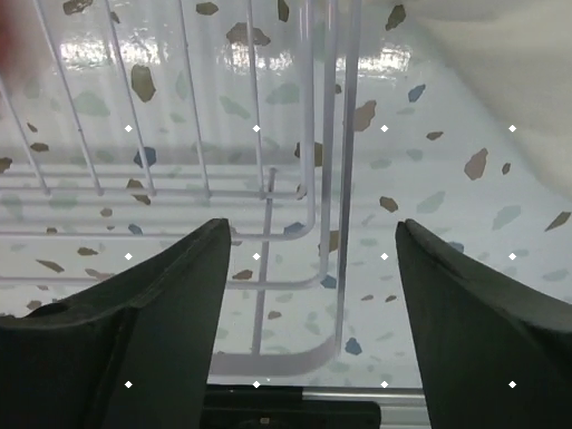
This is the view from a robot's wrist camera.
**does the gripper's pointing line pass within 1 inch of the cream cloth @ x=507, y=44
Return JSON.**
{"estimate": false}

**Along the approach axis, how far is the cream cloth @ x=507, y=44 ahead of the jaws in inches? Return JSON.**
{"estimate_in": 2.4}

